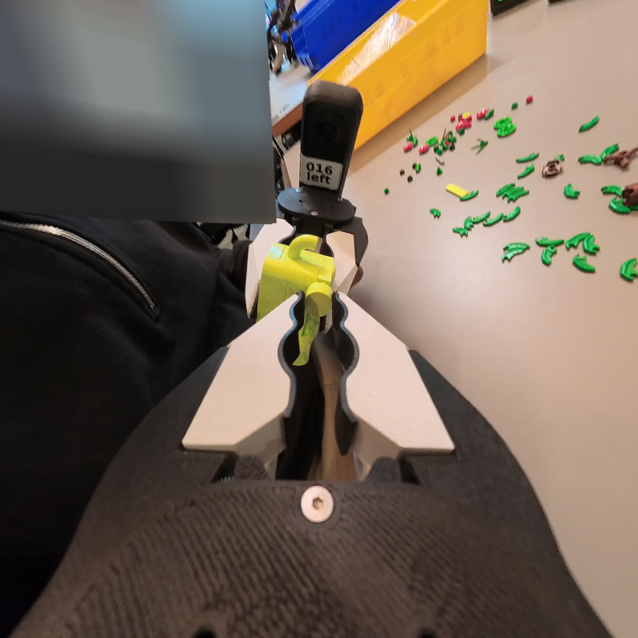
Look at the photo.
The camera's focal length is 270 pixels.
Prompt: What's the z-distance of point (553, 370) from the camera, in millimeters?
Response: Somewhere near 182 millimeters.

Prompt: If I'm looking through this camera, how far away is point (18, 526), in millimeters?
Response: The depth is 129 millimeters.

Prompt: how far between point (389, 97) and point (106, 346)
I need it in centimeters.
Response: It comes to 57.0 centimeters.

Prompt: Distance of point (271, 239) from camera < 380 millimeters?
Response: Yes.

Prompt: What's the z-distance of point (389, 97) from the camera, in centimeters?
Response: Somewhere near 47.2 centimeters.

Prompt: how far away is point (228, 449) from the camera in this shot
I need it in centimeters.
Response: I'd say 6.3 centimeters.

